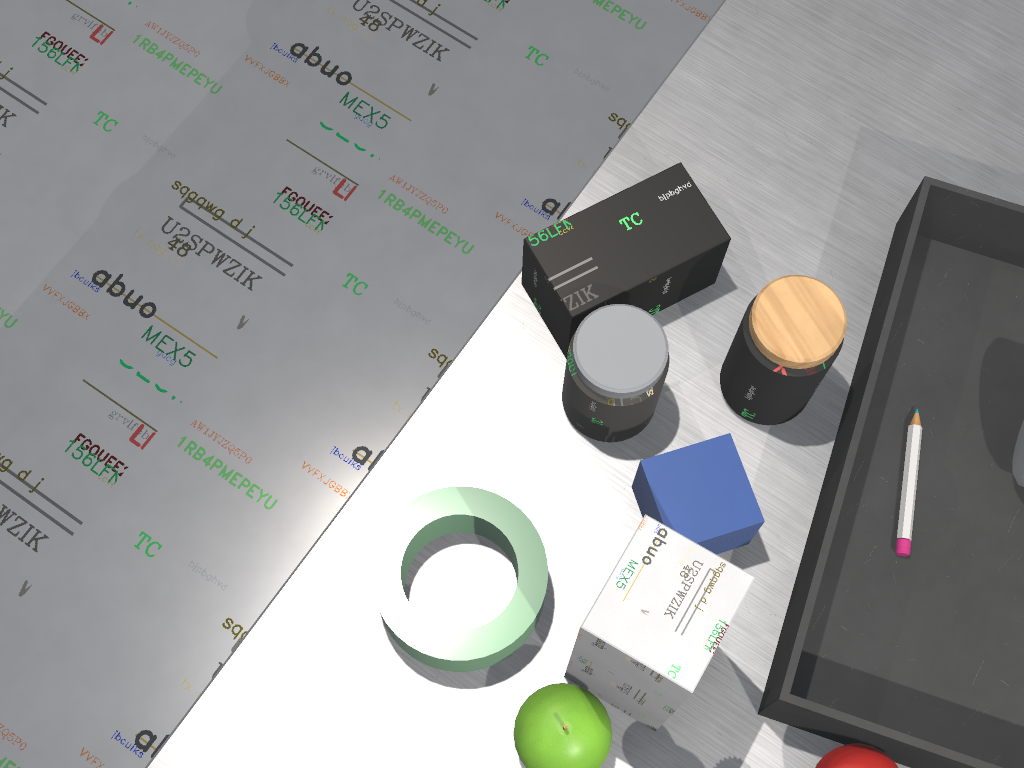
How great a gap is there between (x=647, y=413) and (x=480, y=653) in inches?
7.75

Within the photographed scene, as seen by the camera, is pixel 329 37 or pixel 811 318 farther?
pixel 329 37

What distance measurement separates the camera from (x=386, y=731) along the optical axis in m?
0.93

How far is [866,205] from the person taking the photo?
3.496 ft

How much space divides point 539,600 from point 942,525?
29.0 centimetres

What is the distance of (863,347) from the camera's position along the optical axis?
39.91 inches

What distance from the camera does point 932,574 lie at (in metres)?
0.97

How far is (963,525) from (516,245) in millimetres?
889

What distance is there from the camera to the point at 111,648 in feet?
5.23

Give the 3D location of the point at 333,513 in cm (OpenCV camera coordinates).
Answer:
(-20.7, 15.0, 165.0)

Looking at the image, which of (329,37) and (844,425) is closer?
(844,425)

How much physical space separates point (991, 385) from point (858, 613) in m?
0.20

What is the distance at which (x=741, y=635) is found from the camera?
37.57 inches

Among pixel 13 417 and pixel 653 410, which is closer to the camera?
pixel 653 410

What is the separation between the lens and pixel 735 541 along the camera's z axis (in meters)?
0.95

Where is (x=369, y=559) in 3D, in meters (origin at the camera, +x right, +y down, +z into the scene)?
(-0.097, 0.119, 0.969)

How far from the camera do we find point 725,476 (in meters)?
0.93

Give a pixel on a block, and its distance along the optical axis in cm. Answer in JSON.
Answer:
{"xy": [700, 494], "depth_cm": 92.2}
